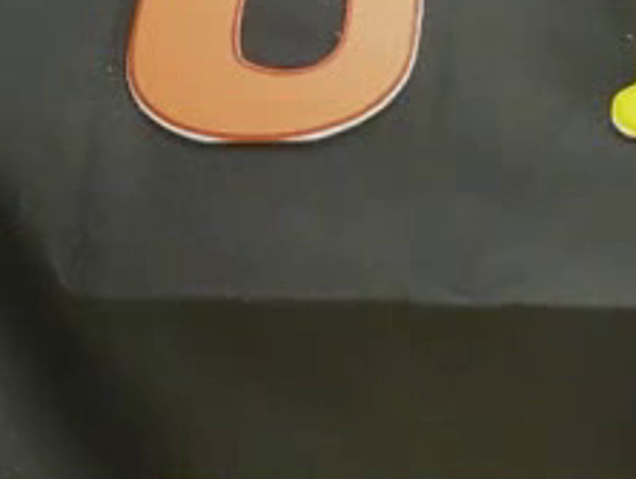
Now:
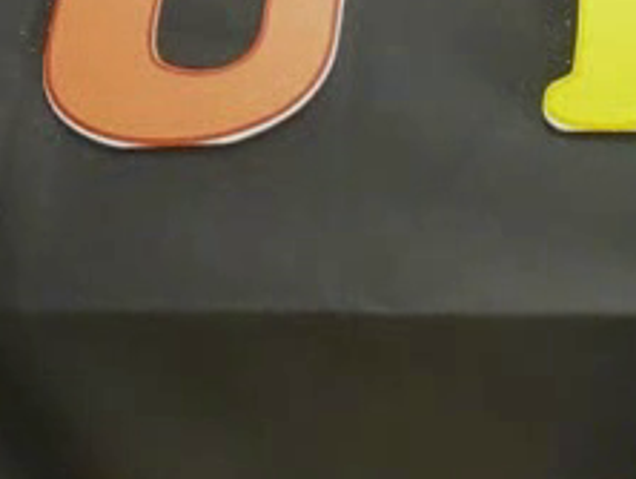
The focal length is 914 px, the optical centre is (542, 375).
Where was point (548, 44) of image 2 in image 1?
[616, 55]
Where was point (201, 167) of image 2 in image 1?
[284, 163]
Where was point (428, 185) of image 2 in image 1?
[504, 184]
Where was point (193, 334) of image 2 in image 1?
[275, 322]
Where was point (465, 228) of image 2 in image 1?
[539, 225]
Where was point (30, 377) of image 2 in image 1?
[108, 362]
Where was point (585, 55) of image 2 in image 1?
out of view
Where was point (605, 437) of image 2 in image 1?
out of view
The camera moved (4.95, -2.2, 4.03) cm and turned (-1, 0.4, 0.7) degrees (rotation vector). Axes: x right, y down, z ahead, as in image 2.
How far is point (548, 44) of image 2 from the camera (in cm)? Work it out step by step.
Same point in image 1: (616, 55)
Lens distortion: too large to triangulate
Depth by eye ≈ 68.1 cm
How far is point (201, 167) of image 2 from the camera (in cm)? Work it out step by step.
Same point in image 1: (284, 163)
Lens distortion: too large to triangulate
Depth by eye ≈ 66.8 cm
